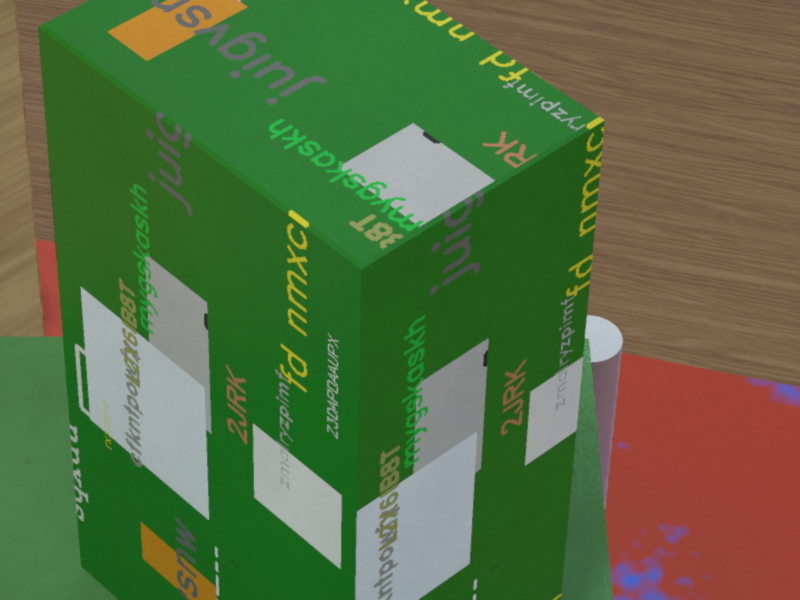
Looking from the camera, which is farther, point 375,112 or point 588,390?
point 588,390

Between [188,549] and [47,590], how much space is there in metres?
0.060

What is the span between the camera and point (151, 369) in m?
0.625

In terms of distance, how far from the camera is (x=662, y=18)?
7.925 ft

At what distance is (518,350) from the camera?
59.7 cm

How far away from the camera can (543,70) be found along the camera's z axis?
7.750 feet

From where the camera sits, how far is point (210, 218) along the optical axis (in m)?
0.574

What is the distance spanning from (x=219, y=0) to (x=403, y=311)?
0.274 ft

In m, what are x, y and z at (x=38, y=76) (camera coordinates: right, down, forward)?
(-0.291, -0.180, 2.342)

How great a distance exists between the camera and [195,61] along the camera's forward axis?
22.91 inches

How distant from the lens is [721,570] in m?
1.033

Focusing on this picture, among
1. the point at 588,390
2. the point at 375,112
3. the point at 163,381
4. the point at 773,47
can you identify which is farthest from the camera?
the point at 773,47

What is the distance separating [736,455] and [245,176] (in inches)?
21.47

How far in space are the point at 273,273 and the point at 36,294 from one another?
1.025ft

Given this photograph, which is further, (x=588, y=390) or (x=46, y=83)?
(x=588, y=390)

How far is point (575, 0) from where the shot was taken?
243.1 cm

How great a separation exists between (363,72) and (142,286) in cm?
6.9

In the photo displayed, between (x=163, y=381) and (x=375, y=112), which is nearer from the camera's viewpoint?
(x=375, y=112)

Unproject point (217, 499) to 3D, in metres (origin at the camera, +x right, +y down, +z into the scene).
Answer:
(-0.040, 0.043, 0.630)

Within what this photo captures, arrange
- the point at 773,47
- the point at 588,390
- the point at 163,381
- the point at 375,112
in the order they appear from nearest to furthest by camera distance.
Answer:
the point at 375,112, the point at 163,381, the point at 588,390, the point at 773,47

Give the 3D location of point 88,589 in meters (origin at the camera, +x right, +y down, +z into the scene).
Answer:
(-0.075, 0.070, 0.699)

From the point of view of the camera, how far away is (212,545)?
643 millimetres

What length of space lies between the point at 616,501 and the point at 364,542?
47.0cm
